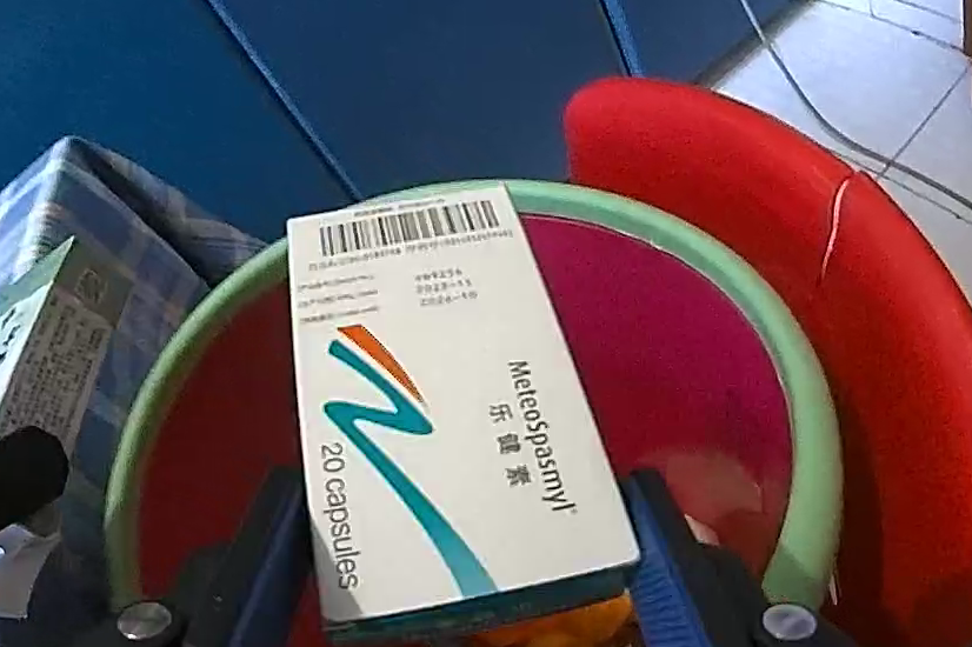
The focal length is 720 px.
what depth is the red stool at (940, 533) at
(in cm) 17 cm
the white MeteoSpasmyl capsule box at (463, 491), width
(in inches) 2 in
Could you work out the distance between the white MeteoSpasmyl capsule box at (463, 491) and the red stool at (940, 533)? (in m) 0.15 m
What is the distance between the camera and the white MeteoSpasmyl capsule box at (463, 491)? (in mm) 109 mm
